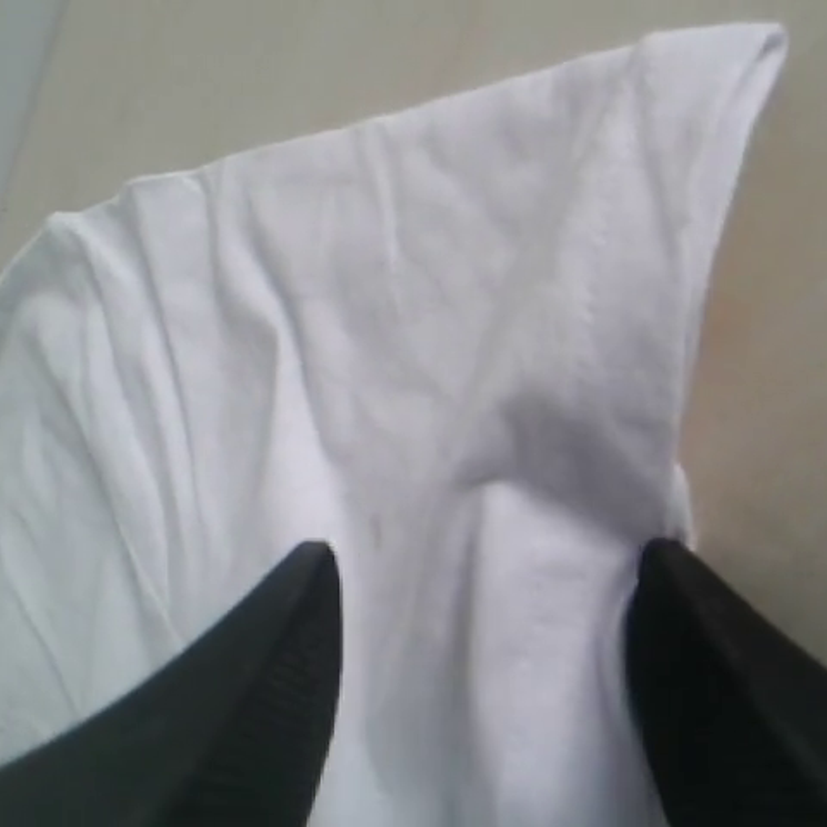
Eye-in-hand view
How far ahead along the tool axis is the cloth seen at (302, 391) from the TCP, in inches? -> 2.9 inches
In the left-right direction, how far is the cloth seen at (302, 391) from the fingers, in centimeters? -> Left 4.2 centimeters
